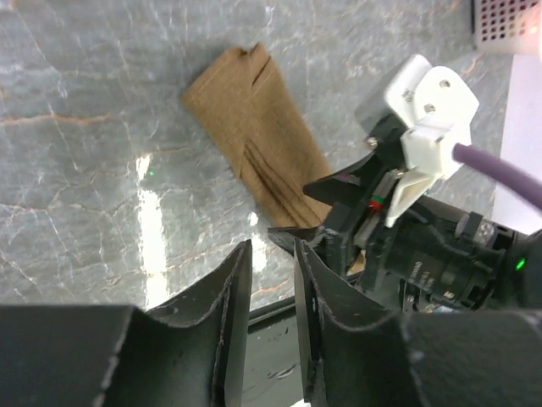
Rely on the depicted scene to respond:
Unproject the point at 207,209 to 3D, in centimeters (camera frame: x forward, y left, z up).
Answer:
(28.5, 5.9, -0.4)

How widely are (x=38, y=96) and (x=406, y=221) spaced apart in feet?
0.778

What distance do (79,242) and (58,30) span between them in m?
0.136

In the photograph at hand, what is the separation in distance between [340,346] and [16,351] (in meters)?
0.040

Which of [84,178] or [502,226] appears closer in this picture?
[502,226]

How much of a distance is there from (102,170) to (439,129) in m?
0.211

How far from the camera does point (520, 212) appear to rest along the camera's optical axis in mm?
713

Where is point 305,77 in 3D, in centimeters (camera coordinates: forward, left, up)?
(32.9, -2.9, 12.6)

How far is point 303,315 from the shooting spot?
110mm

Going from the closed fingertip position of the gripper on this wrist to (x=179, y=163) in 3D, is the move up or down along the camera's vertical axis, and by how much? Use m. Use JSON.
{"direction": "up", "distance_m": 0.052}

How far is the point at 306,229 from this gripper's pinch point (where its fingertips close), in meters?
0.094

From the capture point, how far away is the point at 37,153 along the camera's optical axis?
0.205 metres

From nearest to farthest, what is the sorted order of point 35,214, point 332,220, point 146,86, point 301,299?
point 301,299 → point 332,220 → point 35,214 → point 146,86

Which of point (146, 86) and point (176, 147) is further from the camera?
point (176, 147)

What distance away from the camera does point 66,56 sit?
20.7 cm

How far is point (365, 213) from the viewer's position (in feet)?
0.620

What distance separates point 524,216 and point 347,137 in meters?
0.568

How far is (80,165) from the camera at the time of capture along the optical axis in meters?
0.221

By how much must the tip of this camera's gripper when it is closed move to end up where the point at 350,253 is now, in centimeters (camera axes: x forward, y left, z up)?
(4.7, -4.6, -1.0)

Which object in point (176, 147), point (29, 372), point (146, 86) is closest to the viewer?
point (29, 372)

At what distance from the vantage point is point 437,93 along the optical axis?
0.149 meters

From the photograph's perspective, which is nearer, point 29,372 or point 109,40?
point 29,372

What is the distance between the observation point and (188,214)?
10.83 inches

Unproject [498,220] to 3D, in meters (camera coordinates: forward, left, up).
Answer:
(0.749, -0.508, -0.037)

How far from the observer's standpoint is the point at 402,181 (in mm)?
167

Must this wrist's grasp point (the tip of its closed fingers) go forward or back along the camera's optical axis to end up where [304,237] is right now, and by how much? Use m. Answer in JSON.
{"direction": "forward", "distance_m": 0.081}

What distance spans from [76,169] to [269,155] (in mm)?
149
